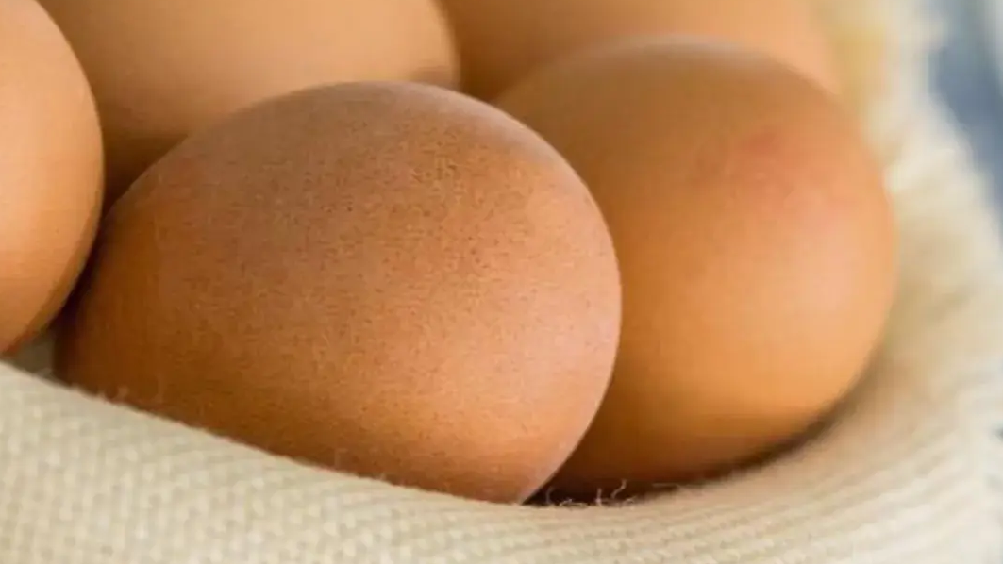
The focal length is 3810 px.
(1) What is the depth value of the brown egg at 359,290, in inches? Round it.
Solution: 14 inches
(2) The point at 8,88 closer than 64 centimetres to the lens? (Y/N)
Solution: Y
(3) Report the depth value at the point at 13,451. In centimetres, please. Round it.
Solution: 34 centimetres
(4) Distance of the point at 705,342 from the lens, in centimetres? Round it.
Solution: 38 centimetres
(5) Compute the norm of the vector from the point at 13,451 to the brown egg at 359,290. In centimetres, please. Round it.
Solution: 4 centimetres
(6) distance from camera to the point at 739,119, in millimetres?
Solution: 383 millimetres
